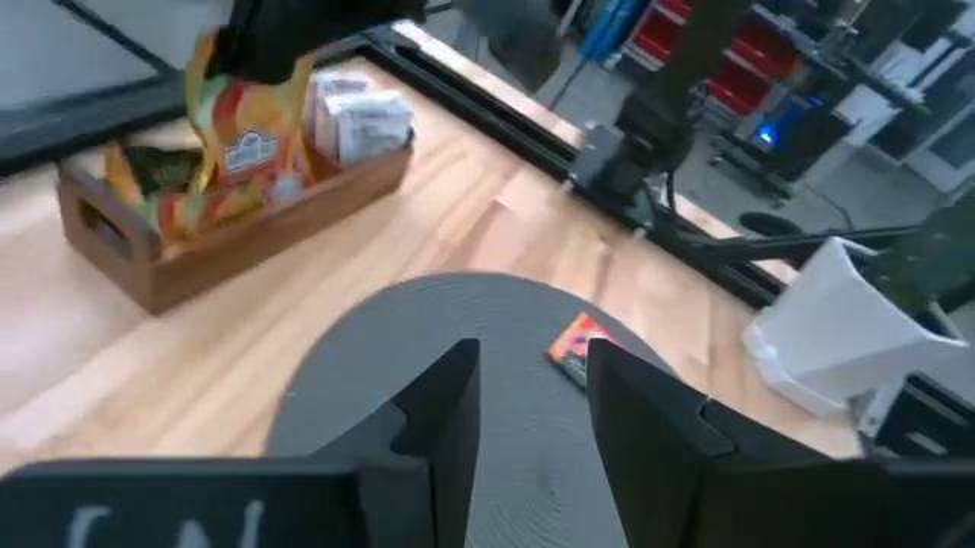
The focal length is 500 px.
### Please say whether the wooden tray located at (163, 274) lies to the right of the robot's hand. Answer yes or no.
No.

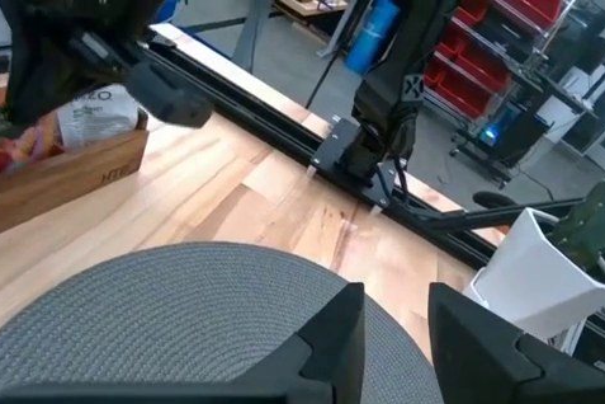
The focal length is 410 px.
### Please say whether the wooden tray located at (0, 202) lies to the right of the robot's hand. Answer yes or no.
No.

